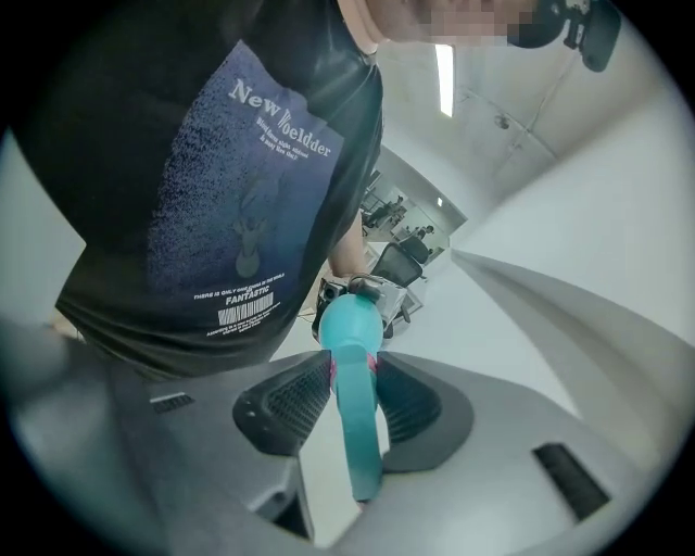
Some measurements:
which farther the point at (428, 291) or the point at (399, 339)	point at (428, 291)
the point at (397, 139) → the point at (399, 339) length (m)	3.89
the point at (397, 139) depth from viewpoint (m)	2.92
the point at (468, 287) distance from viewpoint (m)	1.20
